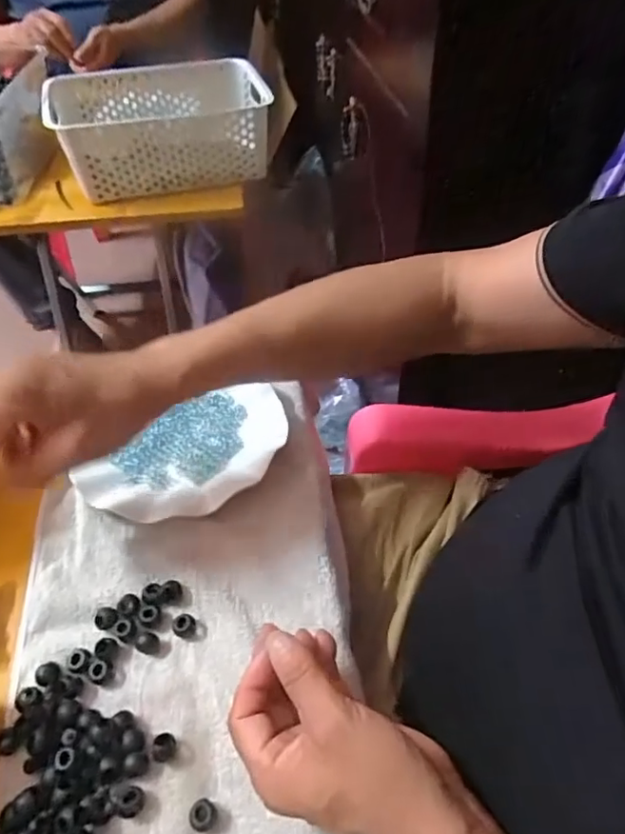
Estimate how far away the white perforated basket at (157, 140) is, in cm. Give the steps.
Endpoints: (42, 123), (273, 98)
Physical size ≈ 35.6 cm
Apparent size = √((273 − 42)² + (123 − 98)²) = 232 px
Focal length ≈ 550 px
Depth = focal length × physical size ÷ apparent size = 550 × 35.6 ÷ 232 = 84.4 cm
